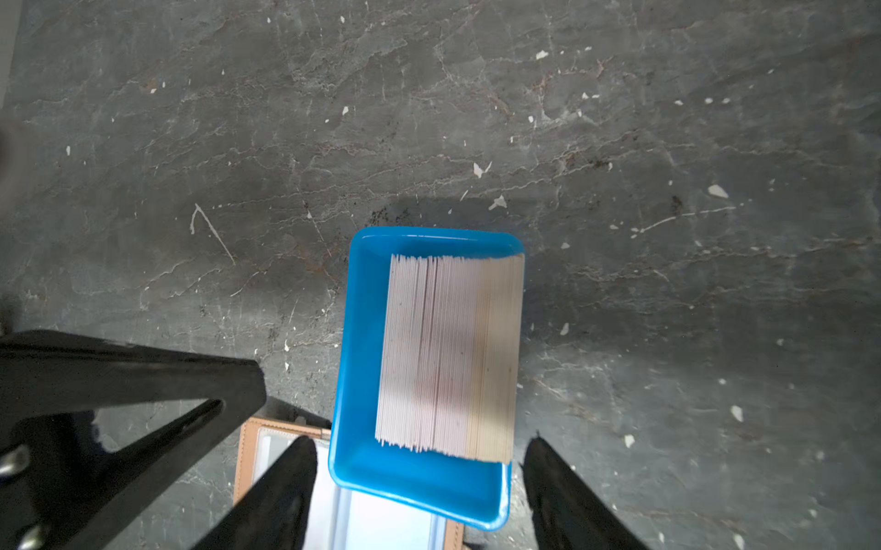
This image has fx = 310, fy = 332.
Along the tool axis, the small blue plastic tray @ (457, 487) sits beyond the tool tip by 1.4 inches.
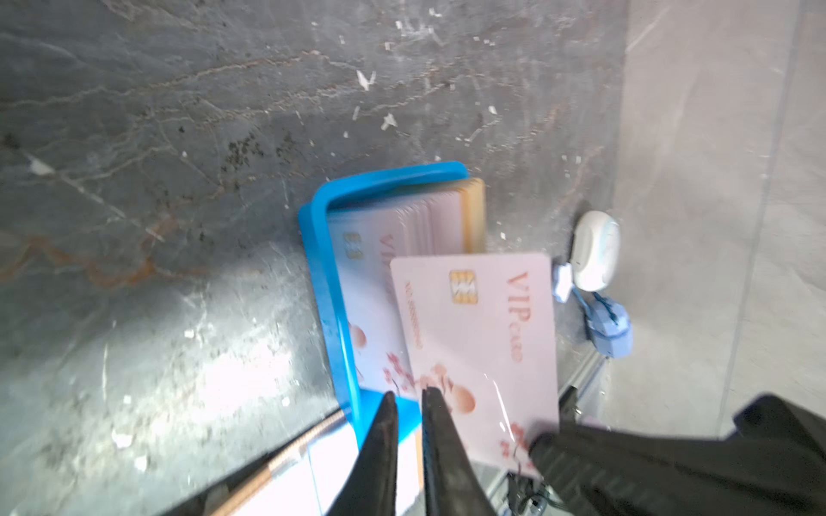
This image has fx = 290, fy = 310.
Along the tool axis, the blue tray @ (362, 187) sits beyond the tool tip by 2.1 inches.
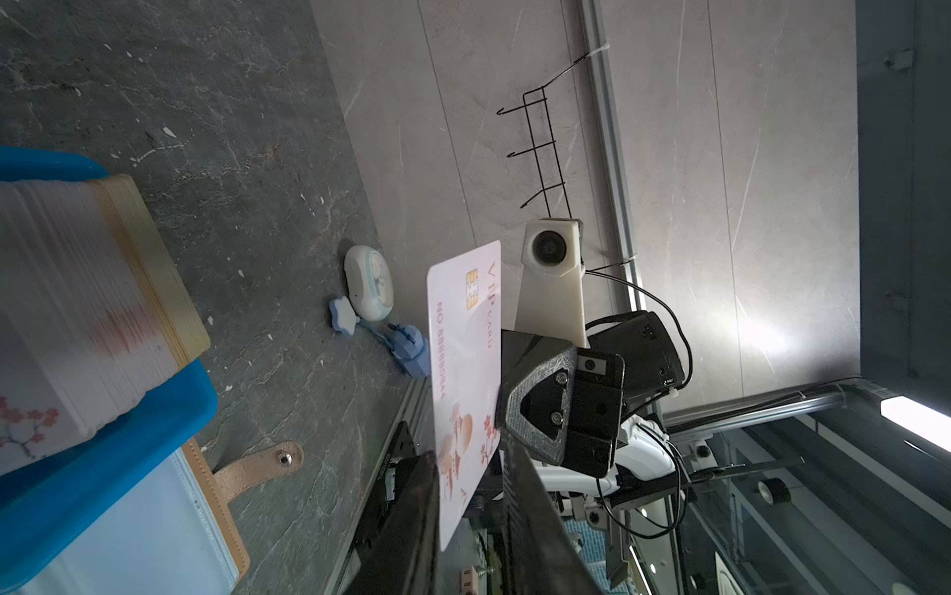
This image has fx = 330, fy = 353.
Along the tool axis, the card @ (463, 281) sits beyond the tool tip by 1.1 inches.
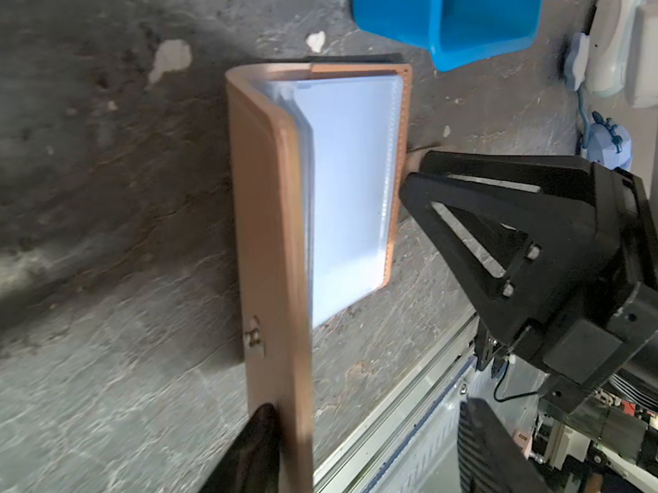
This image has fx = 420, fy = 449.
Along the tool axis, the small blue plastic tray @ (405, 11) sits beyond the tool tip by 3.0 inches.
